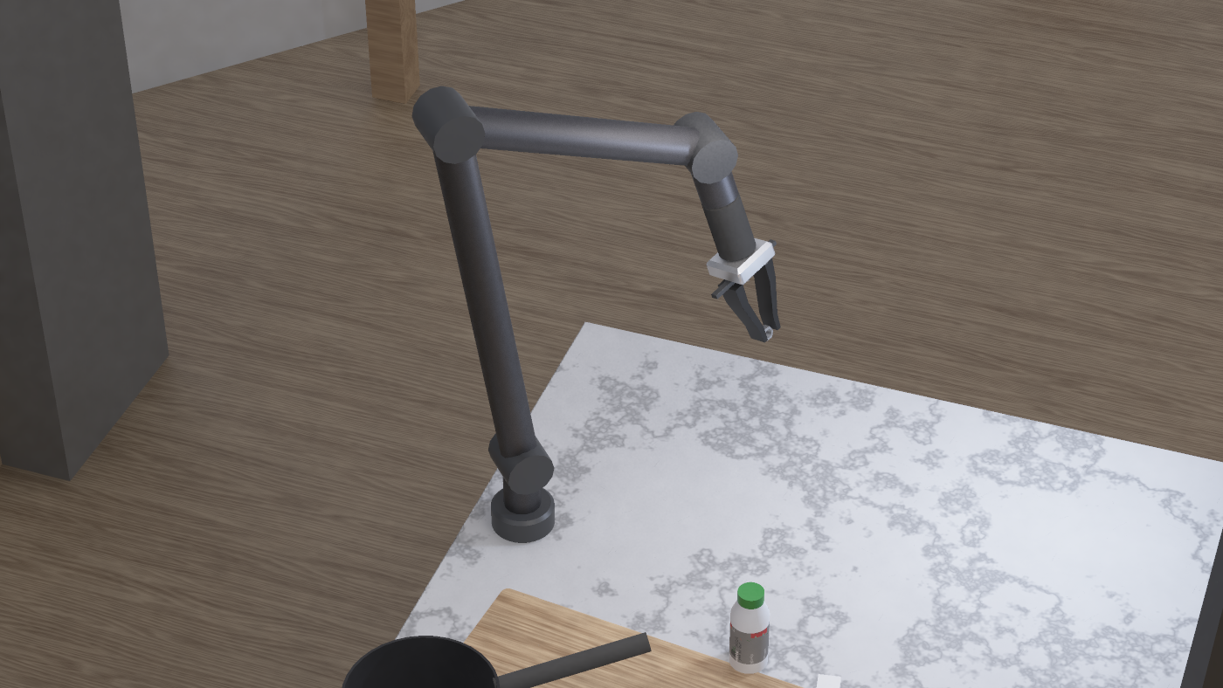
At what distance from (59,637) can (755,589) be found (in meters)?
1.501

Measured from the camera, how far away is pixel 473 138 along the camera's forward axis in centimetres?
275.0

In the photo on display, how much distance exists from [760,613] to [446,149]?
2.057ft

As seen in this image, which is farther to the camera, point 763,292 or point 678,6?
point 678,6

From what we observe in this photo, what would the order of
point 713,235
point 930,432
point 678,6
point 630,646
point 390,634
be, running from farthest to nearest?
point 678,6 > point 390,634 > point 930,432 > point 713,235 > point 630,646

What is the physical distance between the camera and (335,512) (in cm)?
423.6

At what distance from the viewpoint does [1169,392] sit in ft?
14.643

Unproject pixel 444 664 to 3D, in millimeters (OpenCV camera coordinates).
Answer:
(-184, 353, 2896)

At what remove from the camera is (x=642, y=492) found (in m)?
3.201

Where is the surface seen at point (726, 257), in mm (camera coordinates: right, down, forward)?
(133, -101, 3055)

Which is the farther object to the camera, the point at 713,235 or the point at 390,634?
the point at 390,634

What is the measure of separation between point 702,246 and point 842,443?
1.557 m

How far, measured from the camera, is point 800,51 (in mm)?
5311

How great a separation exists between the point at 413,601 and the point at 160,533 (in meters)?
0.442

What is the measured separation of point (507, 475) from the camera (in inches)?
120.57

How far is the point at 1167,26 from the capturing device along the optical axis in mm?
5377

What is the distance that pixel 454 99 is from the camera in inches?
108.46
